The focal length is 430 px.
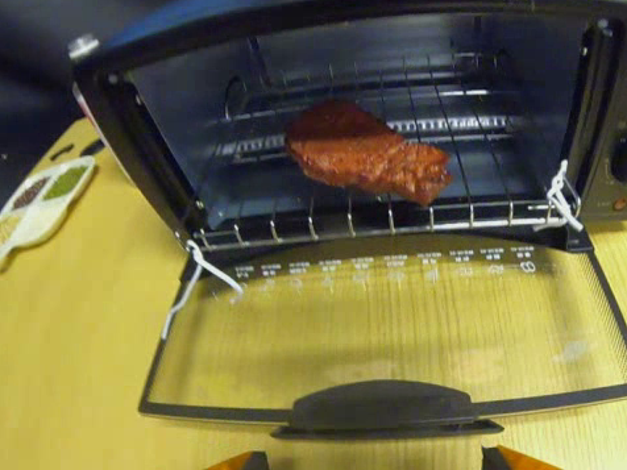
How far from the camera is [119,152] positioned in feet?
0.76

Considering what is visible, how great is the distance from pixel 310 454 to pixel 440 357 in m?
0.10

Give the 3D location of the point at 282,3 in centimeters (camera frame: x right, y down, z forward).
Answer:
(-1.7, -11.6, 16.2)

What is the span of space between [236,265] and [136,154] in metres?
0.12

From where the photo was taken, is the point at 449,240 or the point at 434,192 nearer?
the point at 434,192

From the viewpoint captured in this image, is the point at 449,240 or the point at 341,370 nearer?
the point at 341,370

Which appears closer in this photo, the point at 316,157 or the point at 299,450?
the point at 299,450

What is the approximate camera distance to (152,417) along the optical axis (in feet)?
0.79

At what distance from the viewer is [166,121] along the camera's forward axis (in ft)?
0.81

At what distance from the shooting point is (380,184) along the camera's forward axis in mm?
240

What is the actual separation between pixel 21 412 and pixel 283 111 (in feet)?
1.26

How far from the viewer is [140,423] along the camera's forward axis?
0.24 m

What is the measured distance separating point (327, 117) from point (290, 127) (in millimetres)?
27

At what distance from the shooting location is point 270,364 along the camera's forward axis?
0.25m

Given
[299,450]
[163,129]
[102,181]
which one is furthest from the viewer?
[102,181]

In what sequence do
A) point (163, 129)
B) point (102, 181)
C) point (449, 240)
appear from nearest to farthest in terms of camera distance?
point (163, 129)
point (449, 240)
point (102, 181)

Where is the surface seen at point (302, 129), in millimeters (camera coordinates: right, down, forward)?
(-9, -83, 289)

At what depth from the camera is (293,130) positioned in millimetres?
292

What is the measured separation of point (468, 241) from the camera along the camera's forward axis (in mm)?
285

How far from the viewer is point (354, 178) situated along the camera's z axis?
0.25 meters

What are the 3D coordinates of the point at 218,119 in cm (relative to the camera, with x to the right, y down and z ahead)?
(-8.0, -11.0, 33.8)

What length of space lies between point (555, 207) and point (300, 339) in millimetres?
182

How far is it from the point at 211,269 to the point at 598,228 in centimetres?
27.1
